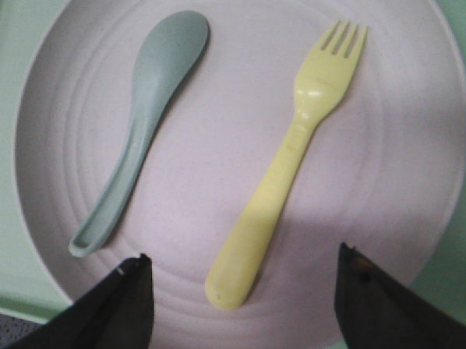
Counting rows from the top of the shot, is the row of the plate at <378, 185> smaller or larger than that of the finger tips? smaller
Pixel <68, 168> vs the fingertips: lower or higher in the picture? higher
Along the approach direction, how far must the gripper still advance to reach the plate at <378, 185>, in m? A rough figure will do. about 0.08 m
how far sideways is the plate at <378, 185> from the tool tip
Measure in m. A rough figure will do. right 0.07 m
